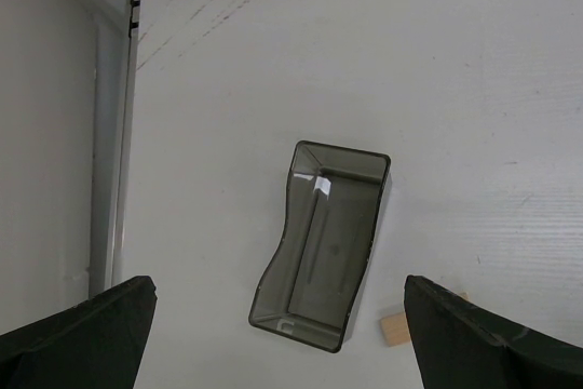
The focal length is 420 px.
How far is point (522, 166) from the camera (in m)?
0.357
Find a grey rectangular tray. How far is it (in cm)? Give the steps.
Location: (324, 243)
Edge pixels: (296, 340), (348, 150)
Span in the image = sqrt((348 - 296)^2 + (340 - 150)^2) = 197 px
Real span ≈ 17.6 cm
Distance from the camera = focal length * real span / span in the image = 420 * 17.6 / 197 = 37.5 cm
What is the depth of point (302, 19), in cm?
43.8
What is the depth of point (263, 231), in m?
0.424
